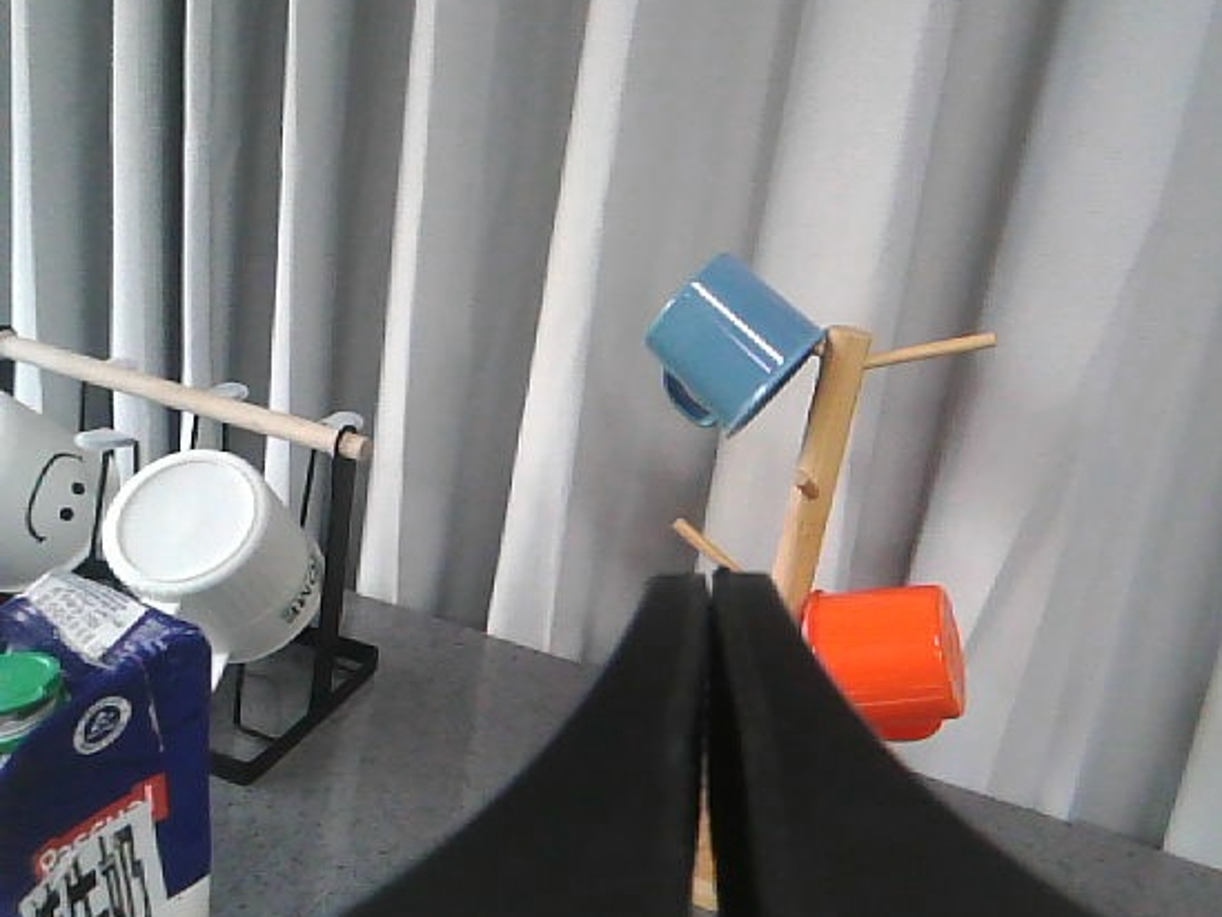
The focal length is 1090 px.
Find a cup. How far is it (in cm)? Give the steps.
Pixel: (728, 341)
Edge pixels: (668, 301), (775, 391)
Apparent span = √((775 − 668)² + (391 − 301)²) = 140 px
Real span ≈ 7.1 cm
Distance = focal length × real span ÷ apparent span = 1090 × 7.1 ÷ 140 = 55.3 cm
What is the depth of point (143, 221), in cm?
73.9
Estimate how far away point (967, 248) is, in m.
0.645
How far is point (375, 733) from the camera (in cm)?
63.8
